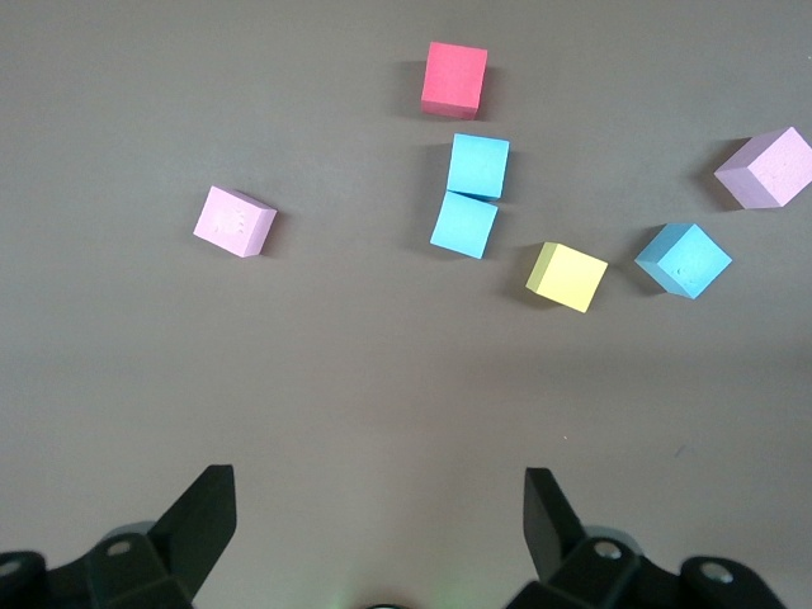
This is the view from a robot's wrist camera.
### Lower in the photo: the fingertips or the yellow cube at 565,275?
the fingertips

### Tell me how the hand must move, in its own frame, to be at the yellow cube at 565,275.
18.3 centimetres right, 6.6 centimetres up, 39.1 centimetres forward

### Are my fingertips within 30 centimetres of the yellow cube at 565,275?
no

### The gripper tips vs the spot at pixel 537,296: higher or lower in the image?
lower

